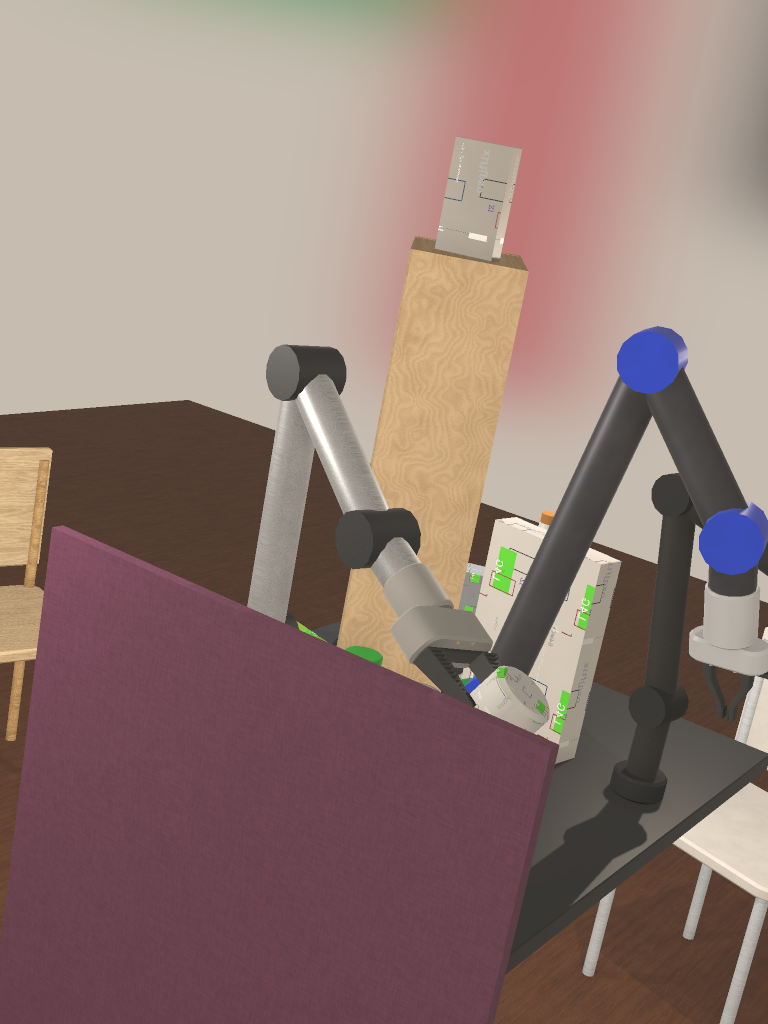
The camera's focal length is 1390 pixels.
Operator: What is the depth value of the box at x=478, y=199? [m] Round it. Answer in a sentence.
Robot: Judging by eye, the box at x=478, y=199 is 2.1 m from the camera.
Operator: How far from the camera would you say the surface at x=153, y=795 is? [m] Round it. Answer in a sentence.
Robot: Measured from the camera, the surface at x=153, y=795 is 1.9 m away.
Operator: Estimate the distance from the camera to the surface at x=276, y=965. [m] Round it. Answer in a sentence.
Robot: Along the camera's viewing axis, the surface at x=276, y=965 is 1.8 m out.
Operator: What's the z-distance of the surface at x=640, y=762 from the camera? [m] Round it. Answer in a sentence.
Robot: The range from the camera to the surface at x=640, y=762 is 2.1 m.
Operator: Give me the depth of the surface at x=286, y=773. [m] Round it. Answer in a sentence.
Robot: From the viewpoint of this photo, the surface at x=286, y=773 is 1.7 m away.
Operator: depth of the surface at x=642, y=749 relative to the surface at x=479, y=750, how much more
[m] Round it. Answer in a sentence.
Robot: The distance from the camera to the surface at x=642, y=749 exceeds that to the surface at x=479, y=750 by 0.5 m.
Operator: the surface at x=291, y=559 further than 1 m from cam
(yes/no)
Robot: Yes
